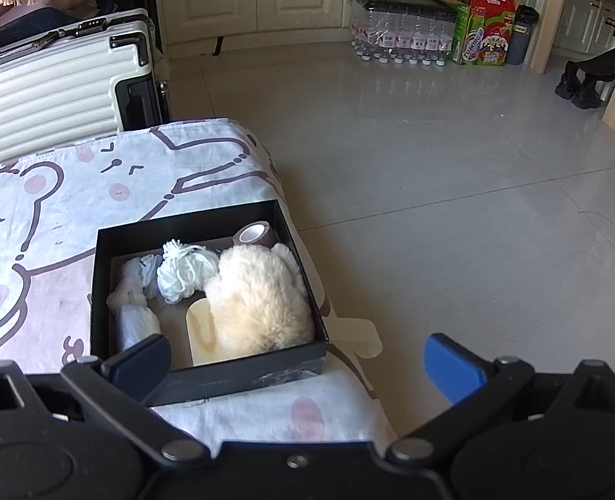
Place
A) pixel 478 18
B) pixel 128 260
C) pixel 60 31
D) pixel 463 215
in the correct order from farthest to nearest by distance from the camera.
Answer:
pixel 478 18 > pixel 463 215 > pixel 60 31 > pixel 128 260

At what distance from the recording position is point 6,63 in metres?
0.465

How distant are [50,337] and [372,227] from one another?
1.894ft

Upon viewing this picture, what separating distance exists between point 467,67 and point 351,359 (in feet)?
4.782

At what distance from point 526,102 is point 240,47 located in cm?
111.3

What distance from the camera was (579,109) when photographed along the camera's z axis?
1263mm

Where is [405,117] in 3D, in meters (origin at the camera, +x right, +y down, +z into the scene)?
(0.282, -0.377, 1.052)

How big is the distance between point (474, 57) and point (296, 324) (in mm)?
1547

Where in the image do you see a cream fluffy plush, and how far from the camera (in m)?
[261, 296], 0.321 m

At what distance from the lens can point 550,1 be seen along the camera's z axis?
1.255 meters

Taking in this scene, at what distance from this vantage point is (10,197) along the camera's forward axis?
0.504 meters

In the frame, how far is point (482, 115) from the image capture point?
1110 millimetres

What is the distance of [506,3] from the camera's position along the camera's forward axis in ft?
4.078

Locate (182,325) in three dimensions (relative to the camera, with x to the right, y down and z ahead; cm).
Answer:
(-12.6, 7.7, 37.8)

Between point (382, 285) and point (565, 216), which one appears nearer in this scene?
point (382, 285)

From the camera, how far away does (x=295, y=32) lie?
137.7 cm

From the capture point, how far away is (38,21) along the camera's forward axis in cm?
56.8

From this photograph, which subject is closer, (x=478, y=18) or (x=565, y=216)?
(x=565, y=216)
